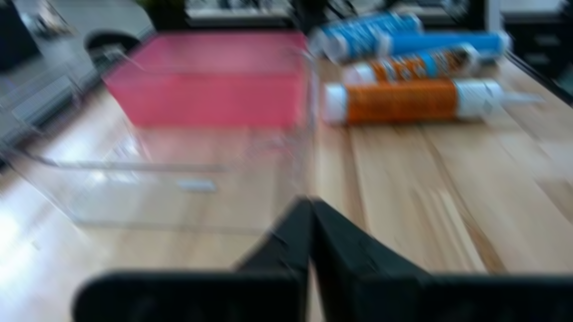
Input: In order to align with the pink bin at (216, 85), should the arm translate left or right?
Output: left
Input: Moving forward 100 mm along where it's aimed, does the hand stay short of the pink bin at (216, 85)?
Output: yep
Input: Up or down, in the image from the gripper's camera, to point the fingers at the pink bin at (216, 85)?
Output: up
